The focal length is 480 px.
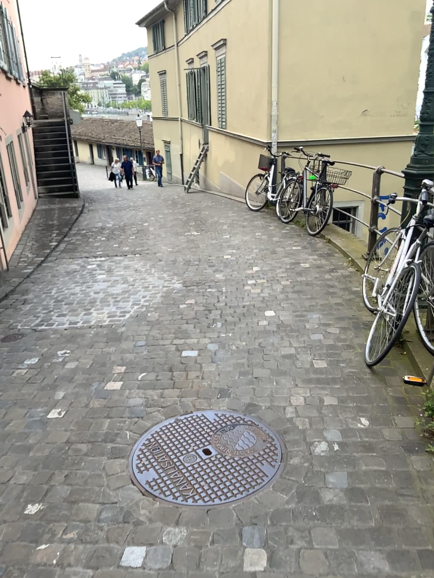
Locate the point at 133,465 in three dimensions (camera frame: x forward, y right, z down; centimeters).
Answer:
(217, -37, 82)

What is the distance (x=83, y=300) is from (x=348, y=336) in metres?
2.47

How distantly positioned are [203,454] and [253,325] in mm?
1572

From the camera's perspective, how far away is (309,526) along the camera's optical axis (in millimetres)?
1767

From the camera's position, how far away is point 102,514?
1881mm

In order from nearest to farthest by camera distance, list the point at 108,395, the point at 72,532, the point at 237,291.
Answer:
1. the point at 72,532
2. the point at 108,395
3. the point at 237,291

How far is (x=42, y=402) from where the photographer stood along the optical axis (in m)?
2.75

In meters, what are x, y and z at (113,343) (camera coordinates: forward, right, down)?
(3.53, -0.75, 0.44)

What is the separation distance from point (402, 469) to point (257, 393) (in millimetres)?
902

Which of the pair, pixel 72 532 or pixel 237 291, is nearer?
pixel 72 532

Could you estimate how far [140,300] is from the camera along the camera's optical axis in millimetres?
4434

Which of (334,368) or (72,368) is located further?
(72,368)

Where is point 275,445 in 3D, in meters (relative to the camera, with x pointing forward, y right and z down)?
(2.25, 0.28, 0.76)

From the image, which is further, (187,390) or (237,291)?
(237,291)

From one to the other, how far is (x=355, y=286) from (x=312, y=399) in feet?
6.56

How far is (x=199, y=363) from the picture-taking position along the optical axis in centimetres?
313

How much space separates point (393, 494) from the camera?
6.24ft

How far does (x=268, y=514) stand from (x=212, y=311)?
2.30m

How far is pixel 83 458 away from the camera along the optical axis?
223 centimetres

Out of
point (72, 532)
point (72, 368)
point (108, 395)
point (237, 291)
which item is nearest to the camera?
point (72, 532)

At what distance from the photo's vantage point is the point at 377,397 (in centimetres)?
259

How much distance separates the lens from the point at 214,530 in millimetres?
1776

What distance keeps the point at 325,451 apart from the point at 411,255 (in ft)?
4.56
